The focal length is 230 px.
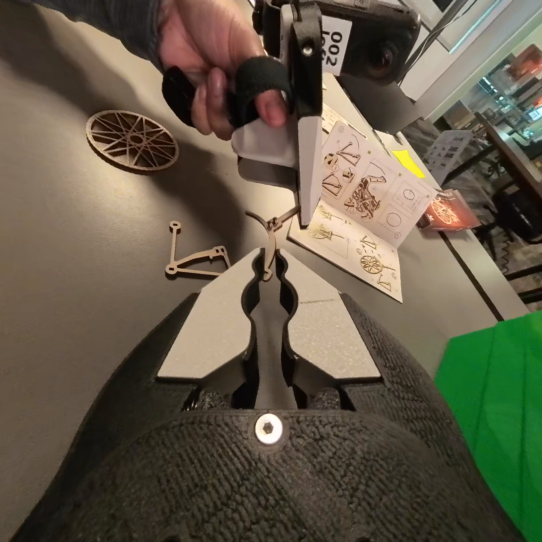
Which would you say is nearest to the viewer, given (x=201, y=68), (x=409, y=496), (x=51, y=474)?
(x=409, y=496)

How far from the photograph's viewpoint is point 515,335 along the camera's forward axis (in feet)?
0.696

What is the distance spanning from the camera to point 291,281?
10.4cm

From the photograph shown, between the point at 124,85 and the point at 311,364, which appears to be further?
the point at 124,85

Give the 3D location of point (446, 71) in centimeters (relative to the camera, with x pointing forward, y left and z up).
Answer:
(391.5, -302.1, 343.4)

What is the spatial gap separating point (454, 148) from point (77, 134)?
257.5cm

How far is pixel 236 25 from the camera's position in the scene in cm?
15.0

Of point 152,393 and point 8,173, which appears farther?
point 8,173

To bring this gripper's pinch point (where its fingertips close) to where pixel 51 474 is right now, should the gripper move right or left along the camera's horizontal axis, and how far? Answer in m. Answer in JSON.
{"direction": "left", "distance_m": 0.094}

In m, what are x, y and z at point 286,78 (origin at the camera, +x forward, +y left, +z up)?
(0.139, -0.009, 0.118)

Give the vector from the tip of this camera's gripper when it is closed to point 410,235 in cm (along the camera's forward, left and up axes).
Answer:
(20.7, -22.2, 4.2)

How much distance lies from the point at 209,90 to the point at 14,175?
0.450 ft

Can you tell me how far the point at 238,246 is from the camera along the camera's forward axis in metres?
0.196

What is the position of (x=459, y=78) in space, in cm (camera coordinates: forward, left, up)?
(379.8, -315.2, 322.2)

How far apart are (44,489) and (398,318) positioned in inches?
11.39

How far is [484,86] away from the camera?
4.153 metres

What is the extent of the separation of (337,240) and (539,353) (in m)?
0.186

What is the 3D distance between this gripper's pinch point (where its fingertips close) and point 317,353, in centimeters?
9.2

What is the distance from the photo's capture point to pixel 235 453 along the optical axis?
0.152ft

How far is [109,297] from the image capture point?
0.136m

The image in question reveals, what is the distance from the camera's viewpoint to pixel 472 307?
352 mm

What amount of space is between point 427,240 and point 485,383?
0.258 metres

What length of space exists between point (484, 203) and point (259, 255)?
4.928m

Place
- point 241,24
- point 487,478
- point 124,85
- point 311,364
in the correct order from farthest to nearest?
point 124,85 → point 241,24 → point 487,478 → point 311,364

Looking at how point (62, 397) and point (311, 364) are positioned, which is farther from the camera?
point (62, 397)

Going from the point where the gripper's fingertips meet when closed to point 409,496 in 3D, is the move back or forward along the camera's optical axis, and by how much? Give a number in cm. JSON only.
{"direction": "back", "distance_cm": 11.2}

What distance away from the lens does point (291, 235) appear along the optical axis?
0.229 m
